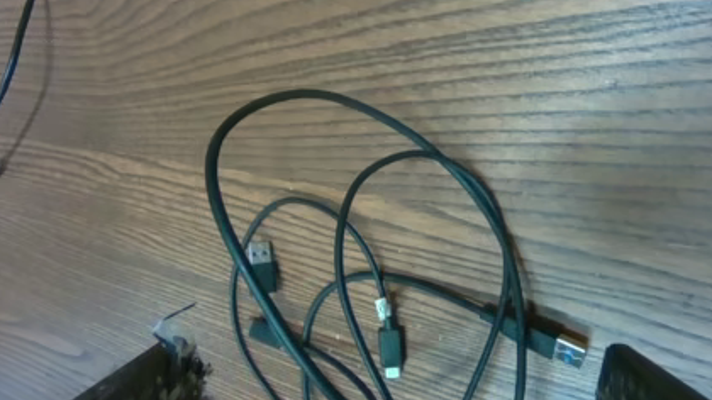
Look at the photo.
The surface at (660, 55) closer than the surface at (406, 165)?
Yes.

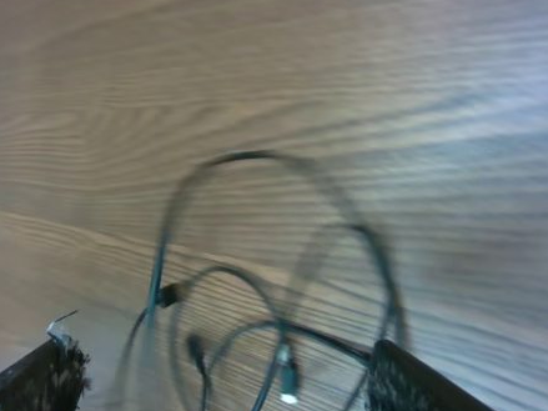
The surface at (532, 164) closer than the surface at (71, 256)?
Yes.

